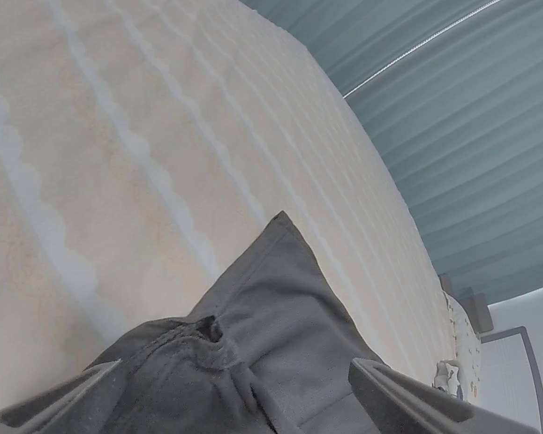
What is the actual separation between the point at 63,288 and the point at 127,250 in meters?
0.039

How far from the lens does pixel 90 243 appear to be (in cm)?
10.2

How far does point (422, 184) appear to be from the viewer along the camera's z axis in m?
1.423

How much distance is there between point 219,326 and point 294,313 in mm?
71

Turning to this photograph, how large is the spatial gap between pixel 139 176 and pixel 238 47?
0.379 meters

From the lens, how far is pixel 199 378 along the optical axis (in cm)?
10.8

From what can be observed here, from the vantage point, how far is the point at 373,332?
306mm

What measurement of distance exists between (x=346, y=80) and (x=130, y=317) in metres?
1.643

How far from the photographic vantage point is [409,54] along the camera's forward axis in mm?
1182

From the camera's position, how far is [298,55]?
0.815m

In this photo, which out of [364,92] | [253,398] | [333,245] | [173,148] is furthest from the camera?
[364,92]

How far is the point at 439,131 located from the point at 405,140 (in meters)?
0.211

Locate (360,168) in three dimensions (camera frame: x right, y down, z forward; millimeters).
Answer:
(238, -132, 640)

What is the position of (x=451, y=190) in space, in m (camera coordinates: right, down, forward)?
(1.118, -0.188, 1.358)

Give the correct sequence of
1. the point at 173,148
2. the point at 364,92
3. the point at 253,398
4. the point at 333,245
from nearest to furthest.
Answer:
the point at 253,398, the point at 173,148, the point at 333,245, the point at 364,92

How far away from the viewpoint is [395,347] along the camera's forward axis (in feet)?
1.167

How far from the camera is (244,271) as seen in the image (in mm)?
170

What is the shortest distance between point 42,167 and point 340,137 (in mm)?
625

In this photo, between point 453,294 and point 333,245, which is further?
point 453,294

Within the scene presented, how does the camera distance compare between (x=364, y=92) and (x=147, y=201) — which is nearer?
(x=147, y=201)

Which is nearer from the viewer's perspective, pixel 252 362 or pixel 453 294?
pixel 252 362

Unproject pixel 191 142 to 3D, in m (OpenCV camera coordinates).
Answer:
(-0.065, -0.063, 0.193)

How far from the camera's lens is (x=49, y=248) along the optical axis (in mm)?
85
